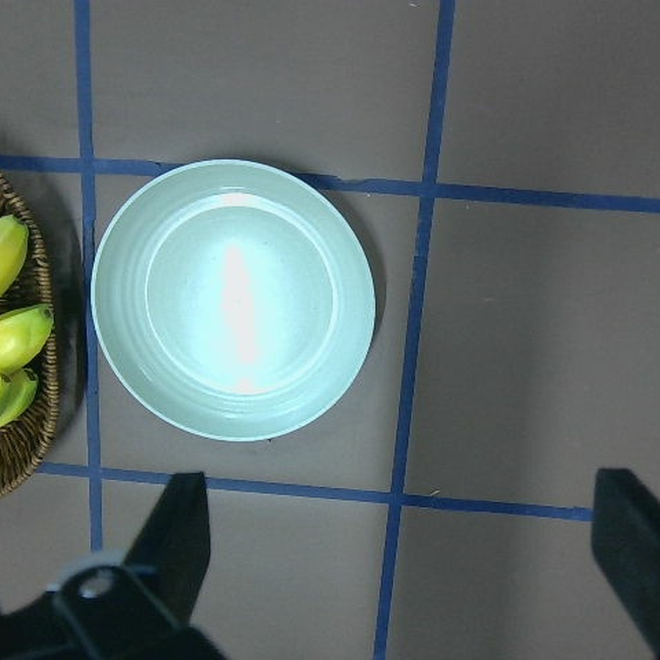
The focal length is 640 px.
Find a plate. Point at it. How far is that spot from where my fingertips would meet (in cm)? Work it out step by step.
Where the fingertips would meet: pixel (398, 484), depth ≈ 15.9 cm
Plate: pixel (234, 301), depth ≈ 45.9 cm
Forward = object depth - fingertip depth = 45.9 - 15.9 = 30.0 cm
Right of the fingertips ≈ -9.6 cm
Down from the fingertips ≈ -5.8 cm
Total distance = √(forward² + right² + down²) = √(30.0² + (-9.6)² + (-5.8)²) = 32.0 cm
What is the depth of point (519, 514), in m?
0.50
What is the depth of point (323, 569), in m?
0.52
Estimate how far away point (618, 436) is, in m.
0.48
